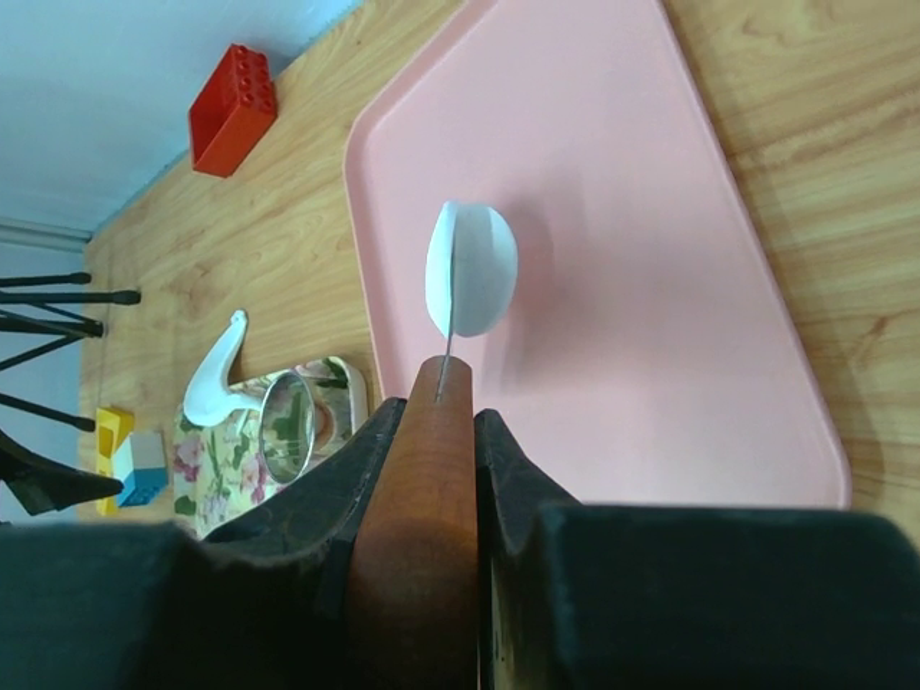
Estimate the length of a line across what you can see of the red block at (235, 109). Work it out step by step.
True size: about 11.4 cm
Edges: (197, 170), (267, 59)
Size in the image = sqrt((267 - 197)^2 + (170 - 59)^2) = 131 px
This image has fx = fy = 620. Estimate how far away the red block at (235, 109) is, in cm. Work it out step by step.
Depth = focal length * true size / size in the image = 620 * 11.4 / 131 = 54.0 cm
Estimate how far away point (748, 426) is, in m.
0.23
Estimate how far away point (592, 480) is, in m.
0.27
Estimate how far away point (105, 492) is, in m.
0.56
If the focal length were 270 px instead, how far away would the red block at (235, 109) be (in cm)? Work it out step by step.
Depth = focal length * true size / size in the image = 270 * 11.4 / 131 = 23.5 cm
